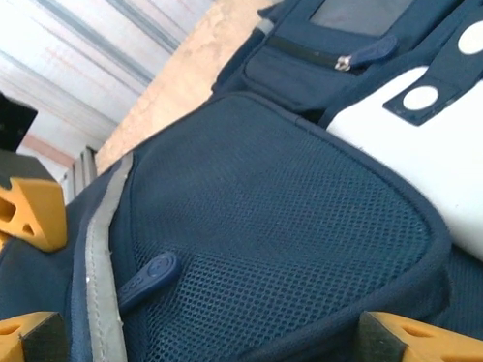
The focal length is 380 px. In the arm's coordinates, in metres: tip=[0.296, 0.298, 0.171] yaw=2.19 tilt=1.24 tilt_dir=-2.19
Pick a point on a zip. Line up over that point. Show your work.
Zip: at (377, 51)
Where the gripper would land: (246, 347)
Error right in the image ≈ 0.052 m
Error up in the image ≈ 0.149 m
Image right, in the arm's axes = (cos(yaw), sin(yaw)) = (cos(2.19), sin(2.19)) = (-0.580, 0.814)
Image up, in the arm's axes = (-sin(yaw), cos(yaw)) = (-0.814, -0.580)
Move = error right × image right + error up × image up = 0.052 × (-0.580, 0.814) + 0.149 × (-0.814, -0.580) = (-0.151, -0.044) m
Target = tip + move = (0.296, 0.298) + (-0.151, -0.044) = (0.145, 0.254) m
Length of the move = √((-0.151)² + (-0.044)²) = 0.157 m
Lined up already (within 0.02 m)? 0.157 ≥ 0.02, so no
